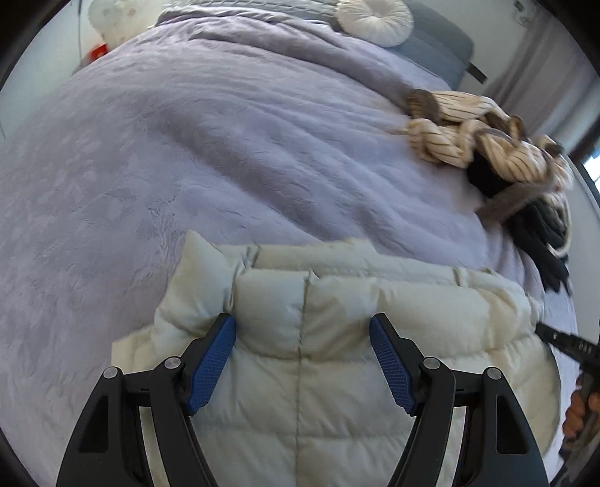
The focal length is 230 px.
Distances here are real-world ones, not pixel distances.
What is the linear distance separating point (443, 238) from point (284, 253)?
0.682 ft

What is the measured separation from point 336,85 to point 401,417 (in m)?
0.59

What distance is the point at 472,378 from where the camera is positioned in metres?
0.06

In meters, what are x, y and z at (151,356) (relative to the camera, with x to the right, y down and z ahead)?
(-0.077, 0.051, 0.093)

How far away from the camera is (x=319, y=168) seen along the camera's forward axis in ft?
0.75

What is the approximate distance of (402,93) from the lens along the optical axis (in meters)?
0.44

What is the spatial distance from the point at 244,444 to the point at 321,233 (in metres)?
0.17

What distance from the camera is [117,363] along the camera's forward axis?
0.288 ft

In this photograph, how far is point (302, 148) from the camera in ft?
0.77

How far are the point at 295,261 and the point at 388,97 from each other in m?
0.57

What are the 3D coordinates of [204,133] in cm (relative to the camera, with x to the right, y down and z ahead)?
(-10.4, -13.2, 21.1)

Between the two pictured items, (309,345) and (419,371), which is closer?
(419,371)

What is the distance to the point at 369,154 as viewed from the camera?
0.29m

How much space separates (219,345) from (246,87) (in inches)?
15.51

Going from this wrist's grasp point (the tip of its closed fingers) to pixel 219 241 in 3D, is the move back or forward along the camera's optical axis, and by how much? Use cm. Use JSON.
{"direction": "forward", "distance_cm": 3.8}

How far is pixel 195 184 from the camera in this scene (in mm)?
190

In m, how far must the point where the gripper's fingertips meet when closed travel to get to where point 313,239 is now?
0.09

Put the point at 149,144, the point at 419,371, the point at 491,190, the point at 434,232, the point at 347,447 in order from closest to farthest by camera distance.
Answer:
the point at 419,371
the point at 347,447
the point at 149,144
the point at 434,232
the point at 491,190

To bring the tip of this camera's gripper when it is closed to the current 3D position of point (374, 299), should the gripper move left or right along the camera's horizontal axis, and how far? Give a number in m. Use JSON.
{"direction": "right", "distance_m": 0.041}

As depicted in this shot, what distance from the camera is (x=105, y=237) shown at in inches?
5.55

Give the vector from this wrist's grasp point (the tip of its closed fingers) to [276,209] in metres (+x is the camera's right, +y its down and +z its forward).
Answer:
(-0.022, -0.077, 0.072)

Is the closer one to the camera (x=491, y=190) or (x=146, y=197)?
(x=146, y=197)

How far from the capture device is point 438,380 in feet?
0.20

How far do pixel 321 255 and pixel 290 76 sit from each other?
1.560 ft

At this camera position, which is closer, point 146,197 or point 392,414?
point 392,414

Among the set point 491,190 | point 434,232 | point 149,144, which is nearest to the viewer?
point 149,144

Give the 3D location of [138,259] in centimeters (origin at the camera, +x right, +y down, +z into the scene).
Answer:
(-12.2, 0.2, 14.3)
